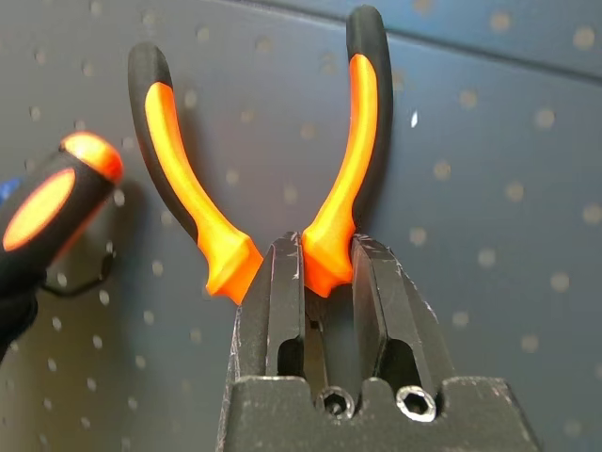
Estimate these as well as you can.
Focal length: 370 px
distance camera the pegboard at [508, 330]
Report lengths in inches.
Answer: 5.4in
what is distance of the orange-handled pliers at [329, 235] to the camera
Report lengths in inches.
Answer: 4.6in
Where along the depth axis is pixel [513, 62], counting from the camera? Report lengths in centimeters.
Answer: 12.2cm
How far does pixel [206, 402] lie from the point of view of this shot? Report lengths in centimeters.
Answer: 18.0cm
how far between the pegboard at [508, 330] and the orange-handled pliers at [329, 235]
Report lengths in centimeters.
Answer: 7.9cm
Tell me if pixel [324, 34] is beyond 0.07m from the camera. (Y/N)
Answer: Y
